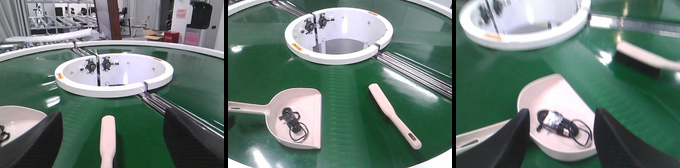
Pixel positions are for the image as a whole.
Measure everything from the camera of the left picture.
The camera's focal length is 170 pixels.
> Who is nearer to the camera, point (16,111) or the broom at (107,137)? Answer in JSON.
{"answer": "broom at (107,137)"}
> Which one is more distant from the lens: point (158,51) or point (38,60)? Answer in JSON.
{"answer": "point (158,51)"}
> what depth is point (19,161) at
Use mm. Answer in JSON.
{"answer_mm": 63}
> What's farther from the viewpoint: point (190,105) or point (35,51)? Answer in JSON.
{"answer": "point (35,51)"}
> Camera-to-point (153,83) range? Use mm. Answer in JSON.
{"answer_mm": 774}
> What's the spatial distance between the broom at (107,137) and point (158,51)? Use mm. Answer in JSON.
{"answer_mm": 1192}
